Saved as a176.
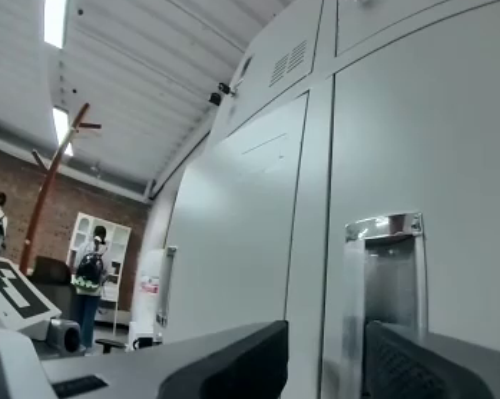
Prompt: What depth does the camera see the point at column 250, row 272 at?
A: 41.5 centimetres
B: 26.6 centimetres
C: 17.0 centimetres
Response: C: 17.0 centimetres

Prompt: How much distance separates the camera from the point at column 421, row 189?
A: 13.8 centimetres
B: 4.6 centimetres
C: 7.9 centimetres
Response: C: 7.9 centimetres

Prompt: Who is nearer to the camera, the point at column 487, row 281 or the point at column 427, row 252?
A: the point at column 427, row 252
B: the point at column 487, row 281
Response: B: the point at column 487, row 281

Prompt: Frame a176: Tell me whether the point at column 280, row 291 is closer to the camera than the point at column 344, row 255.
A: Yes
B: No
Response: B: No

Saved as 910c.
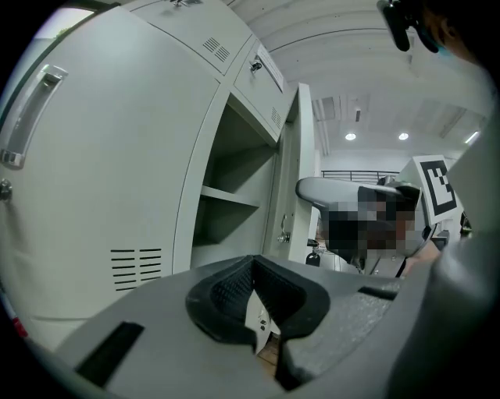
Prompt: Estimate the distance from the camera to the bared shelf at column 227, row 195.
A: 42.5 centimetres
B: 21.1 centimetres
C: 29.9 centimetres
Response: C: 29.9 centimetres

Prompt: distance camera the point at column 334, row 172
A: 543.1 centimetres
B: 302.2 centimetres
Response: A: 543.1 centimetres

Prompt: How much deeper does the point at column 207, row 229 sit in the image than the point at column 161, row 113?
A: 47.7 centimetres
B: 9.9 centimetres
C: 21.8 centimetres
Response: A: 47.7 centimetres

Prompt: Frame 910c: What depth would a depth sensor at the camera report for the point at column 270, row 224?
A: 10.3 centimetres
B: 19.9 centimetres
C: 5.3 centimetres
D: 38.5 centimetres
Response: D: 38.5 centimetres

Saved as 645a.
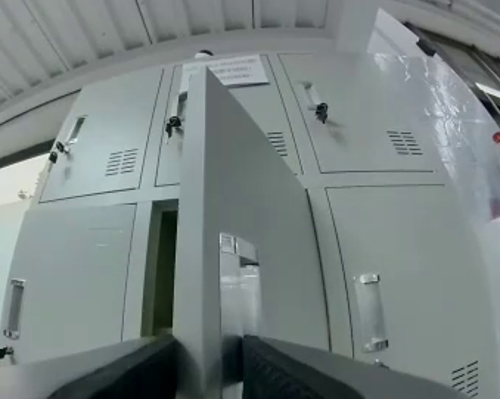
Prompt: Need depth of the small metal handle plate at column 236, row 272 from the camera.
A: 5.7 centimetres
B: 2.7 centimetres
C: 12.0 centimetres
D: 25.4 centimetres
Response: C: 12.0 centimetres

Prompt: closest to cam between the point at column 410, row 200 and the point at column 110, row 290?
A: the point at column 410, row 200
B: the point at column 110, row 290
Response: B: the point at column 110, row 290

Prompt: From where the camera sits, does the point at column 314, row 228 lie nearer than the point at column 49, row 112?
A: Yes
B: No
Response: A: Yes

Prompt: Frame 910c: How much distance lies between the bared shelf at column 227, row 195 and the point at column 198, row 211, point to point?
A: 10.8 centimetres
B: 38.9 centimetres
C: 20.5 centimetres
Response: B: 38.9 centimetres

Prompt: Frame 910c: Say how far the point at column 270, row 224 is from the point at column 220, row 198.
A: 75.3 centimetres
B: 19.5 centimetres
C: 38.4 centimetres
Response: B: 19.5 centimetres

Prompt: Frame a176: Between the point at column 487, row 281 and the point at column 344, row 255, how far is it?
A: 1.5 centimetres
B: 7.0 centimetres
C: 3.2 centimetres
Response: B: 7.0 centimetres

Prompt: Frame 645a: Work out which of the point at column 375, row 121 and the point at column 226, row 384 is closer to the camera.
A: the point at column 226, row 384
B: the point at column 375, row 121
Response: A: the point at column 226, row 384

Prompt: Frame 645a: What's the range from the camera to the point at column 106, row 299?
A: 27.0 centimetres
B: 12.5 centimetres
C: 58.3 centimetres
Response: A: 27.0 centimetres

